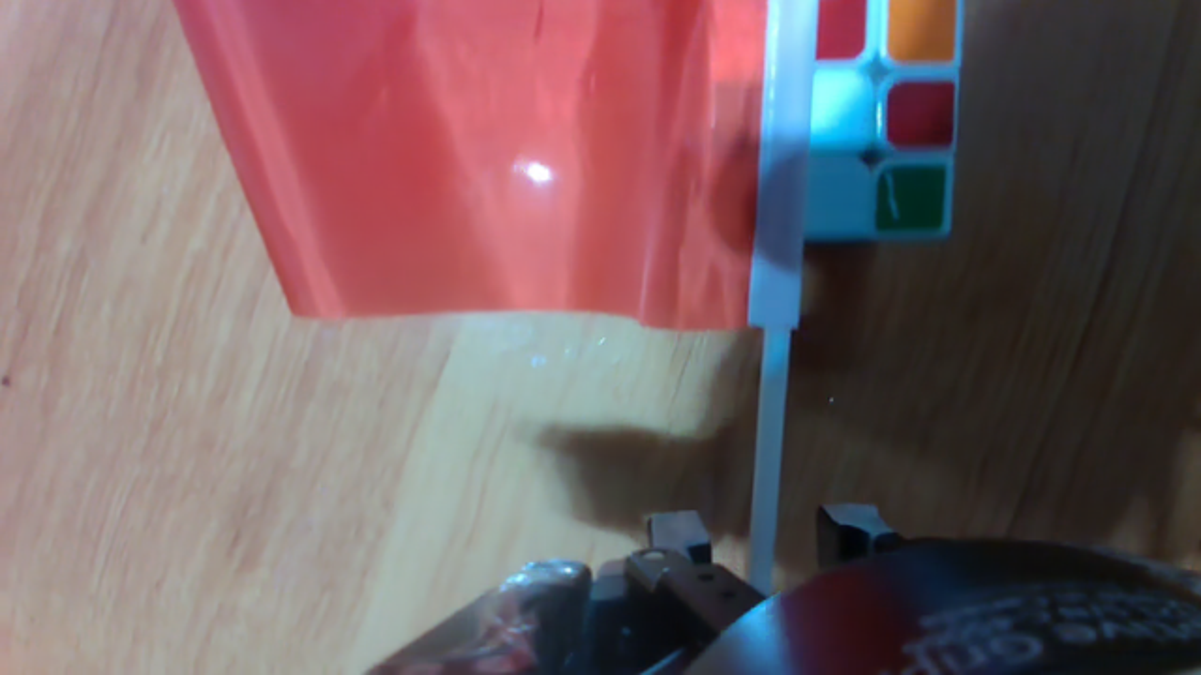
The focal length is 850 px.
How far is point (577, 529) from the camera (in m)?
0.262
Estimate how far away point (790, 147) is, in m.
0.184
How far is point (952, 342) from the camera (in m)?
0.251
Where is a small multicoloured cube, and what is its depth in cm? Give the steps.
Location: (890, 40)
Opposite edges: (814, 116), (956, 125)
Apparent span = √((956 - 814)² + (125 - 116)²) = 142 px
True span ≈ 3.1 cm
Depth = focal length × true span / apparent span = 850 × 3.1 / 142 = 18.6 cm
